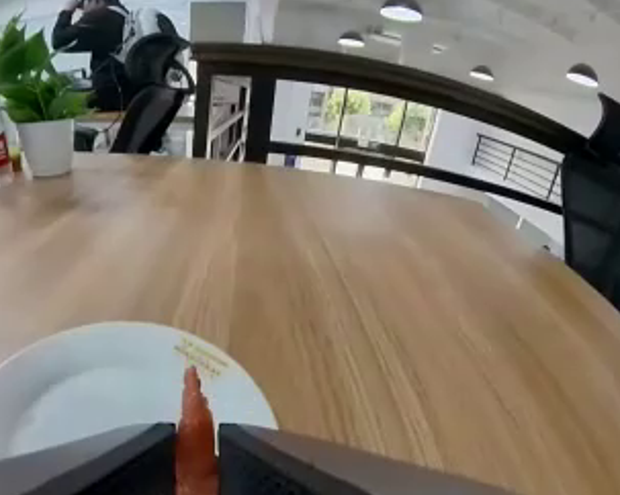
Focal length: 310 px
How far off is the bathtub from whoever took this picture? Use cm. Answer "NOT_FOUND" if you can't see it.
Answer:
NOT_FOUND
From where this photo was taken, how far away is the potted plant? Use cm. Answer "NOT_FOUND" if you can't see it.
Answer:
31.4 cm
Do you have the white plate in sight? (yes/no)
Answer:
Yes
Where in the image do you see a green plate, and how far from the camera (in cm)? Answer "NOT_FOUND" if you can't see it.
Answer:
NOT_FOUND
